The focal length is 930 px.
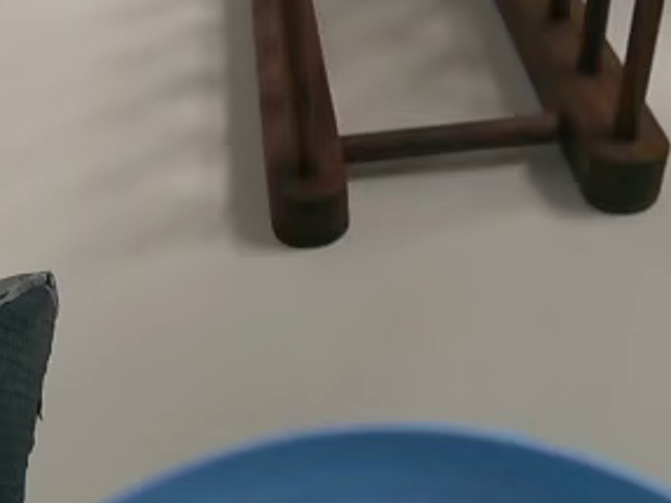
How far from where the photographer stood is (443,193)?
0.29 meters

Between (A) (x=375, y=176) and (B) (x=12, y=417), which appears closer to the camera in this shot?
(B) (x=12, y=417)

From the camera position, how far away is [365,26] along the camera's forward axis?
36.9 cm

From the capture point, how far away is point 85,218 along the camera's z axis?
11.33 inches

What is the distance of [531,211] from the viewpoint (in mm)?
282

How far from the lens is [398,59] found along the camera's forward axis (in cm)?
35.0

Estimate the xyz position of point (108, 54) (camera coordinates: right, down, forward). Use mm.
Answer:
(-91, -79, 363)

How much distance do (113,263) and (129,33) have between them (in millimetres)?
140

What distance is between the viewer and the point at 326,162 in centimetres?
27.5

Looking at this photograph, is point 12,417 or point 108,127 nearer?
point 12,417

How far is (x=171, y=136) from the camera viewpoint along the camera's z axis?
31.9cm

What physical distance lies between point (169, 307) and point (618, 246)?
0.424ft

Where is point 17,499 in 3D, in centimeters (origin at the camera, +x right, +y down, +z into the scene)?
(-3.0, 2.4, 8.7)

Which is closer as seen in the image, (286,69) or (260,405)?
(260,405)

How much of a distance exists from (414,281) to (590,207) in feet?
0.20

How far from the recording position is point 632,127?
0.27 meters

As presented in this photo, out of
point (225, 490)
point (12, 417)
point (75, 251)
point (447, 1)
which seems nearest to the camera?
point (12, 417)

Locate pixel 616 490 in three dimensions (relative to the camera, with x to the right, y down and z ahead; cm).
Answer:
(5.5, 4.7, 18.3)

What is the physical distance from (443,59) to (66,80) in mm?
144

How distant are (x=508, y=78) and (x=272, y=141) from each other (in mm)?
102

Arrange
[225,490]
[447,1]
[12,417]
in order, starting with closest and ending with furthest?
[12,417], [225,490], [447,1]

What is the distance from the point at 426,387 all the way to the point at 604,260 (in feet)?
0.23

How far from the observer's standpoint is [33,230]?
28.5 centimetres
